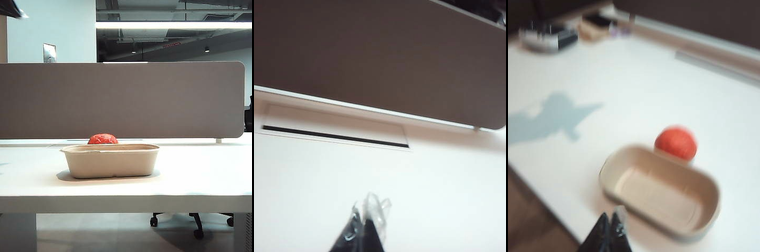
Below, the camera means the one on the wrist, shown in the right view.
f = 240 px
Input: sideways move needed to align with the lunchbox at <660, 193> in m? Format: JSON Use signs: + is left.
Output: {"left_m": -0.050}
Input: How big is the sideways gap from the hand to the orange at <675, 143>, and which way in m? Format: JSON Count left as positive.
Output: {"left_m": -0.074}
Input: What's the distance to the lunchbox at <660, 193> from the camera position in m? Format: JSON
Output: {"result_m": 0.418}
